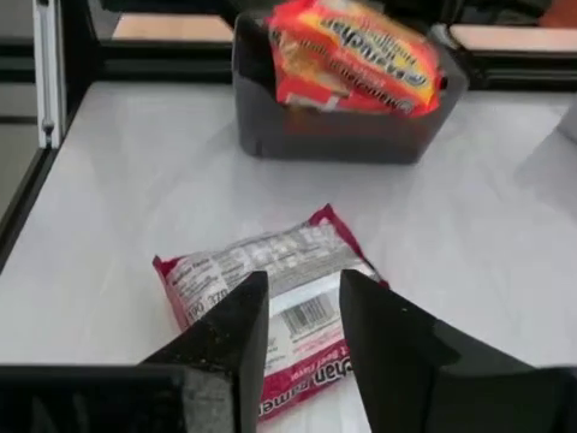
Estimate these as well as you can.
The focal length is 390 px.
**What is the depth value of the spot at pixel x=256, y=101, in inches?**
12.4 in

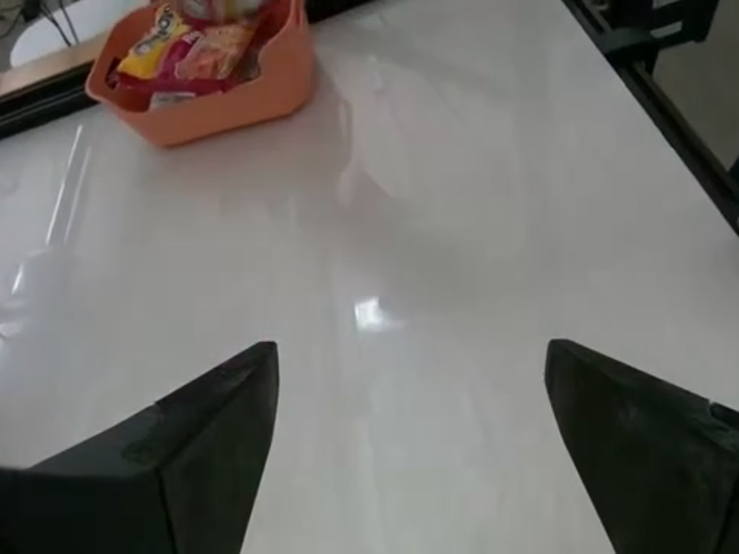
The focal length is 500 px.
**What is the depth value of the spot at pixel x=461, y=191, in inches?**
14.6 in

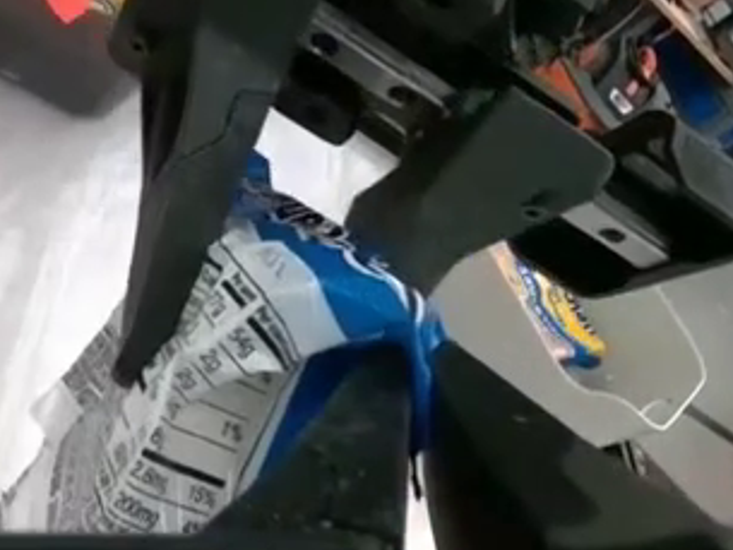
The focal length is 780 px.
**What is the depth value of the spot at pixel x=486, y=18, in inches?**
5.5 in

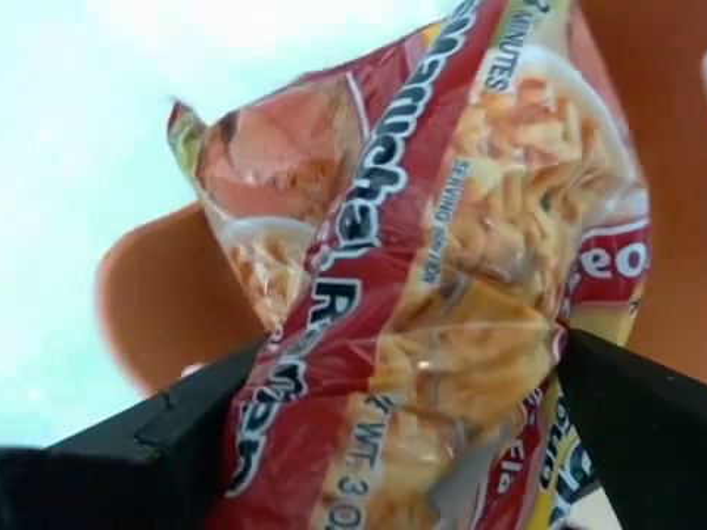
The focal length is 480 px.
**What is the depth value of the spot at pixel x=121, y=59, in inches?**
7.6 in

